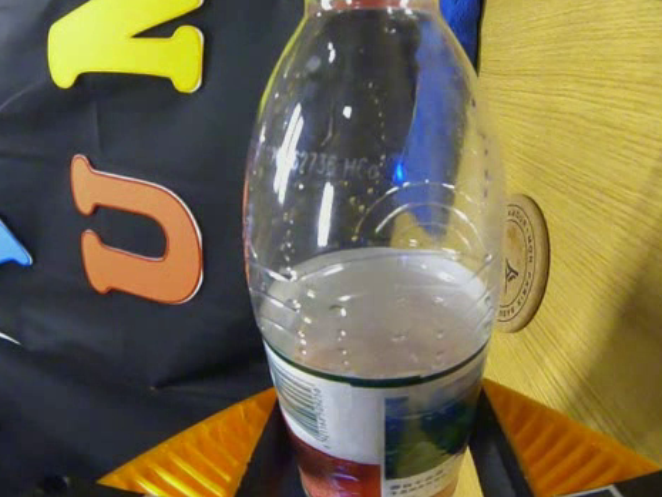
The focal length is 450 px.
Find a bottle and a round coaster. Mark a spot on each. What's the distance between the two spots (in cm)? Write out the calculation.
Bottle: pixel (376, 187), depth ≈ 8.5 cm
Round coaster: pixel (528, 265), depth ≈ 31.1 cm
Offset across the image ≈ 12.1 cm
Depth offset = 31.1 - 8.5 = 22.6 cm
Straight-line distance = √(offset across the image² + depth offset²) = √(12.1² + 22.6²) = 25.6 cm
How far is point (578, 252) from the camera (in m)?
0.25
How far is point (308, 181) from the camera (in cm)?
8.6
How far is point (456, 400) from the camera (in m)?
0.10
